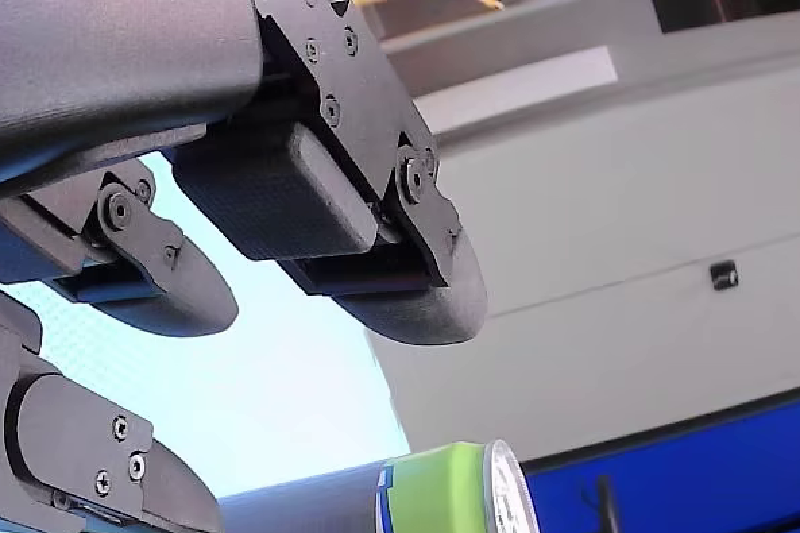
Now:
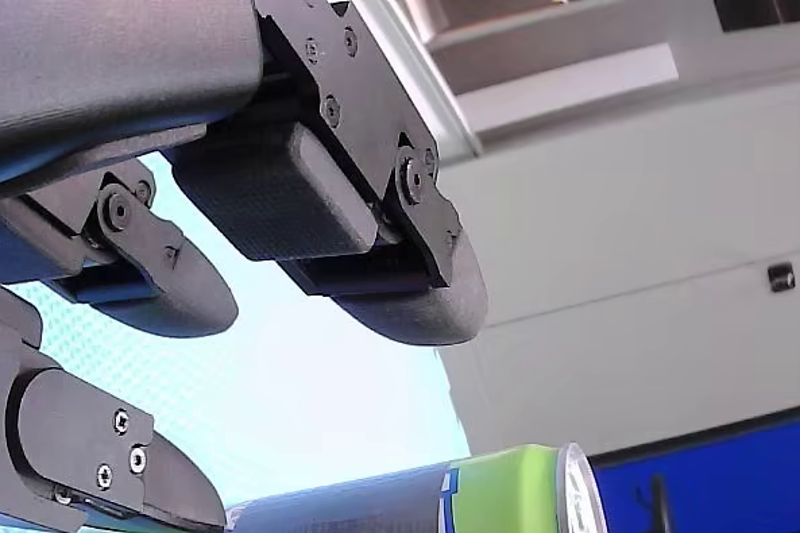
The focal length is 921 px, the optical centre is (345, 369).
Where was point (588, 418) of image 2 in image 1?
[532, 422]
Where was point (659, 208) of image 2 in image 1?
[598, 211]
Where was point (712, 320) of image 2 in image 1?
[655, 320]
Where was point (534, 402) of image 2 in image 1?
[477, 407]
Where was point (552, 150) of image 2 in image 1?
[490, 156]
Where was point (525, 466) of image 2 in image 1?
[454, 461]
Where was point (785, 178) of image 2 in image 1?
[727, 177]
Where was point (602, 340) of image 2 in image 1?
[543, 343]
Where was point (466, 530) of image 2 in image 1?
[401, 521]
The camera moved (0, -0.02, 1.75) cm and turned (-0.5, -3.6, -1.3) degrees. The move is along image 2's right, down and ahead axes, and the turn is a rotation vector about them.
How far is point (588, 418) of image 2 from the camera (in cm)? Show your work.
Same point in image 1: (532, 422)
Lens distortion: too large to triangulate
Depth ≈ 251.0 cm
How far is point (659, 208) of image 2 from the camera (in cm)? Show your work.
Same point in image 1: (598, 211)
Lens distortion: too large to triangulate
Depth ≈ 226.6 cm
